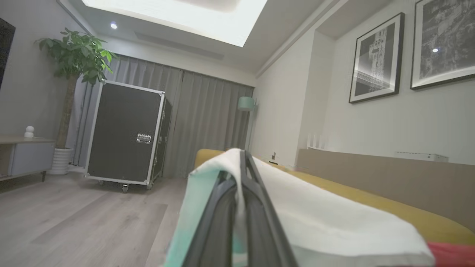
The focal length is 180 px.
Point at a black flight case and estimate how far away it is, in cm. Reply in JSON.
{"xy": [125, 137], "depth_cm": 215.2}
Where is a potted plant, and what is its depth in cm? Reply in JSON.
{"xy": [76, 55], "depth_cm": 218.4}
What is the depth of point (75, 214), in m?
1.47
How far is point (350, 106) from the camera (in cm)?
162.6
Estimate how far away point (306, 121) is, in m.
1.86
